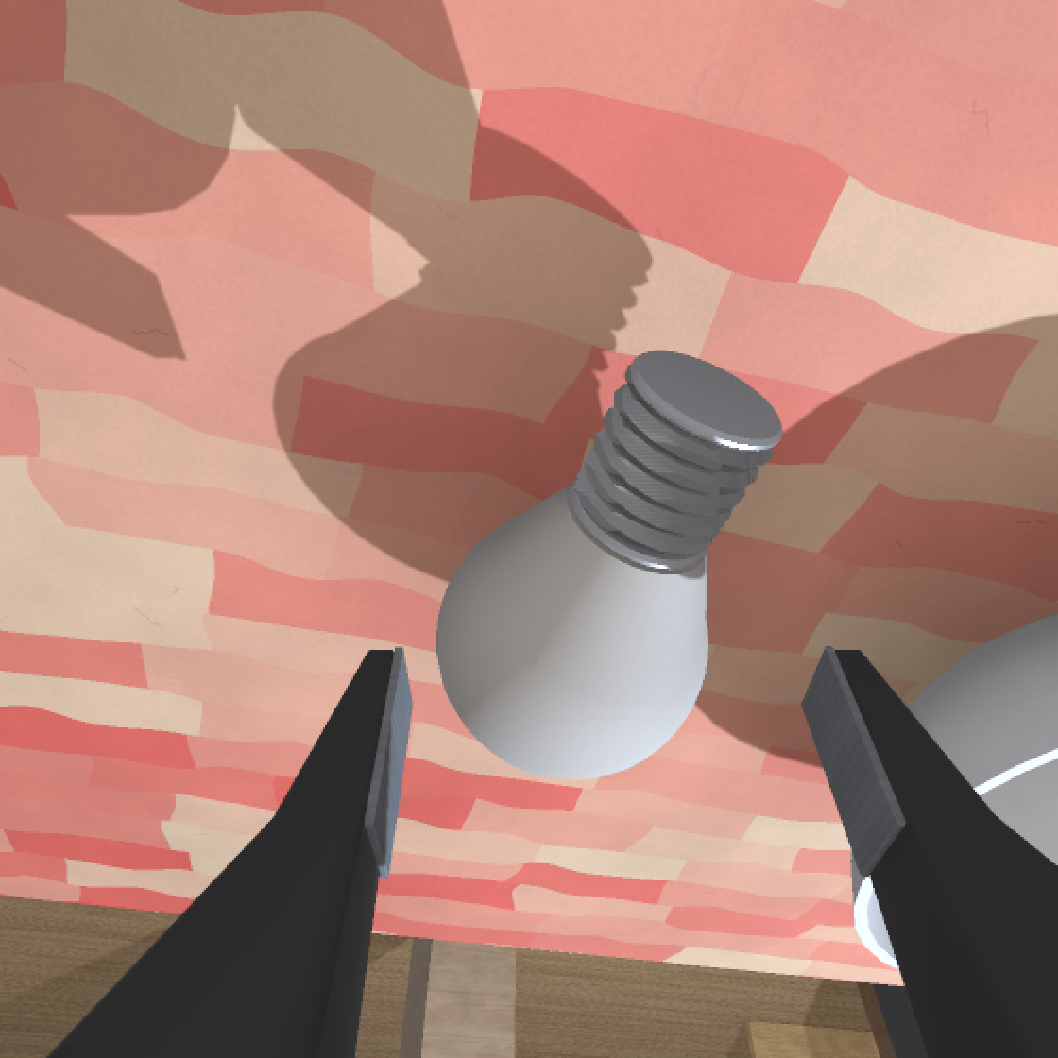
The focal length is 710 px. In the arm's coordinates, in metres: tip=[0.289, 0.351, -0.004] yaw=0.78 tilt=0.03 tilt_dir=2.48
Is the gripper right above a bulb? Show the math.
Bulb: pixel (607, 580)
Going straight down, the gripper lands at: (608, 661)
Gap right in the picture ~ -0.001 m
Gap up in the picture ~ 0.011 m
Picture right, in the arm's axes = (cos(yaw), sin(yaw)) = (cos(0.78), sin(0.78)) = (0.711, 0.703)
Picture up, in the arm's axes = (-sin(yaw), cos(yaw)) = (-0.703, 0.711)
Move = gap right * picture right + gap up * picture up = -0.001 * (0.711, 0.703) + 0.011 * (-0.703, 0.711) = (-0.008, 0.007) m
New position = tip + move = (0.289, 0.351) + (-0.008, 0.007) = (0.281, 0.358) m
Length of the move = sqrt((-0.008)**2 + 0.007**2) = 0.011 m
Lined up (within 0.02 m)? 0.011 < 0.02, so yes
